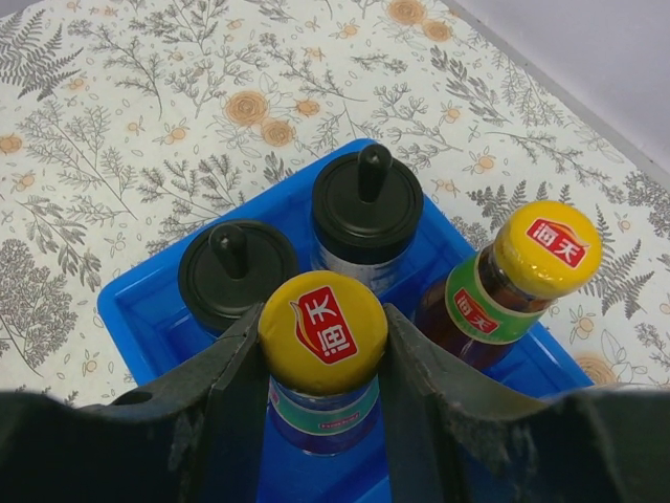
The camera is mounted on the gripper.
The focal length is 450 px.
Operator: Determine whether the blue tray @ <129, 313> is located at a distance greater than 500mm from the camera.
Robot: nope
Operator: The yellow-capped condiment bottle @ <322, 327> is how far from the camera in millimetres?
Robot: 112
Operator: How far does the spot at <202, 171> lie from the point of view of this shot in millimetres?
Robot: 386
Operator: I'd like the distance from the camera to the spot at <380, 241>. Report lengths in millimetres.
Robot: 242
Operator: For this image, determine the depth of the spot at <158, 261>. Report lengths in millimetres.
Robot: 261
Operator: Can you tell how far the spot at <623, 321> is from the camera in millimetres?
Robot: 347
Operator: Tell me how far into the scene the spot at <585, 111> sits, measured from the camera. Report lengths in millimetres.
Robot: 429
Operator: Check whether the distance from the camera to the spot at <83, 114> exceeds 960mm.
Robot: nope
